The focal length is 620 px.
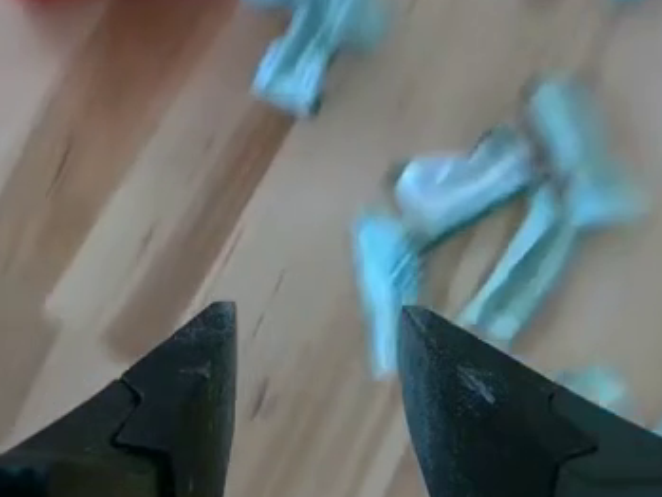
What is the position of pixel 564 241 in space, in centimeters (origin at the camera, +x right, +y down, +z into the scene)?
(8.5, -0.3, 23.4)

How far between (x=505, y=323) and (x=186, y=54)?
15.6 cm

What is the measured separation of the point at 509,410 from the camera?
7.5 cm

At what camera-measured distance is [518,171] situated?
9.39 inches

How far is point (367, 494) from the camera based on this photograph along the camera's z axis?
208mm

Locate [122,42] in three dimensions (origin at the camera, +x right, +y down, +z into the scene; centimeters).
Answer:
(-8.2, -8.1, 23.2)

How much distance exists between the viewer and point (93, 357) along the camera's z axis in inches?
8.03

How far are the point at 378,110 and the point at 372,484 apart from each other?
0.136 metres

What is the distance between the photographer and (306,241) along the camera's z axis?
0.738 feet

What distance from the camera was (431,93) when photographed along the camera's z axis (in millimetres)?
246

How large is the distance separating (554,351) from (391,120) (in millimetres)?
104

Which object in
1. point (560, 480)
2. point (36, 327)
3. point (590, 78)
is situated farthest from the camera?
point (590, 78)

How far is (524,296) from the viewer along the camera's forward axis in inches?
8.91

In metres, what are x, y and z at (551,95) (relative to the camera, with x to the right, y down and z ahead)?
(0.084, -0.059, 0.244)

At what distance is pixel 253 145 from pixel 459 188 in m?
0.078

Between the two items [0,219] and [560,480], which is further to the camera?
[0,219]

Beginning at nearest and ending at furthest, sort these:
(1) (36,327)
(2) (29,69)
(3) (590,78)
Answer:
1. (1) (36,327)
2. (2) (29,69)
3. (3) (590,78)

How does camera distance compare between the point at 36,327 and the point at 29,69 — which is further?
the point at 29,69

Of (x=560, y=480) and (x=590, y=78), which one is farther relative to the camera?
(x=590, y=78)

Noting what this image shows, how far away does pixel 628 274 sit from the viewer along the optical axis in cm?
24.1

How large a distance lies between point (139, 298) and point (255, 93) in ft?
0.294

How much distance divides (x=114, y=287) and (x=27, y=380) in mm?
42

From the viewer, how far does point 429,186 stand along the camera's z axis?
0.743 feet
